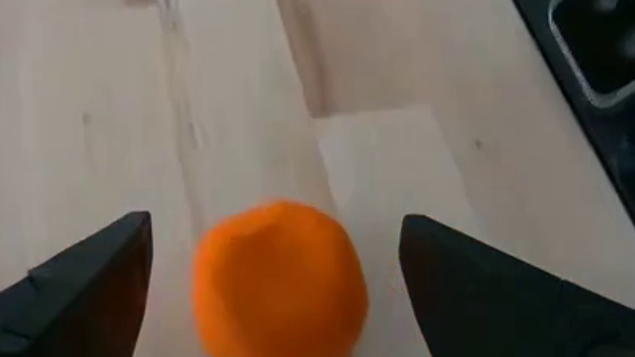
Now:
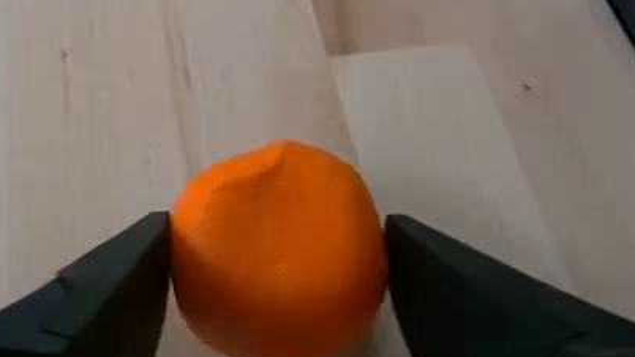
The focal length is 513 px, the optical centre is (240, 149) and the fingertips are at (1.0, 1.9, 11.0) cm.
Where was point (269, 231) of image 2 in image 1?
[269, 278]
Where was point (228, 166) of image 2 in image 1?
[232, 223]
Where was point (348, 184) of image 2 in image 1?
[333, 235]
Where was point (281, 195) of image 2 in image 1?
[279, 247]
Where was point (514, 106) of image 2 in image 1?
[467, 159]
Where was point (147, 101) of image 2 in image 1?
[158, 159]
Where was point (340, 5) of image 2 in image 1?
[321, 71]
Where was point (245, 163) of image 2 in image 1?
[247, 220]
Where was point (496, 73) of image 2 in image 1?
[452, 132]
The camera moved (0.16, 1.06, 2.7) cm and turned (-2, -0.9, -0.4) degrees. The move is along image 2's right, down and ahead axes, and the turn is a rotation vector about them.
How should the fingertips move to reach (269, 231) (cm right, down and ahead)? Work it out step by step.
Match in image 1: (269, 278)
Lens distortion: small
With the camera's turn undone = (269, 278) rotated by (2, 0.9, 0.4) degrees = (276, 259)
Parallax in y = 259 - 231 = 28 px
Pixels from centre = 259 - 149 = 110 px
Depth = (focal length * move down - pixels from centre * move ahead) / parallax = (513 * 1.06 - 110 * 2.7) / 28 = (543.78 - 297) / 28 = 246.78 / 28 = 8.8 cm
Right of the camera = (x - centre x) * depth / focal length = (269 - 240) * 8.8 / 513 = 0.5 cm
Down from the camera = (y - centre y) * depth / focal length = (231 - 149) * 8.8 / 513 = 1.4 cm
From the fingertips = (right, down, depth) - fingertips = (0.5, 1.4, 8.8) - (1.0, 1.9, 11.0) = (-0.5, -0.5, -2.2) cm
Between the fingers? maybe
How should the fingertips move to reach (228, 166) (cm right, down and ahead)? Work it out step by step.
Match in image 1: (232, 223)
Lens distortion: small
With the camera's turn undone = (232, 223) rotated by (2, 0.9, 0.4) degrees = (240, 205)
Parallax in y = 205 - 166 = 39 px
Pixels from centre = 205 - 149 = 56 px
Depth = (focal length * move down - pixels from centre * move ahead) / parallax = (513 * 1.06 - 56 * 2.7) / 39 = (543.78 - 151.2) / 39 = 392.58 / 39 = 10.1 cm
Right of the camera = (x - centre x) * depth / focal length = (228 - 240) * 10.1 / 513 = -0.2 cm
Down from the camera = (y - centre y) * depth / focal length = (166 - 149) * 10.1 / 513 = 0.3 cm
From the fingertips = (right, down, depth) - fingertips = (-0.2, 0.3, 10.1) - (1.0, 1.9, 11.0) = (-1.2, -1.6, -0.9) cm
Between the fingers? maybe
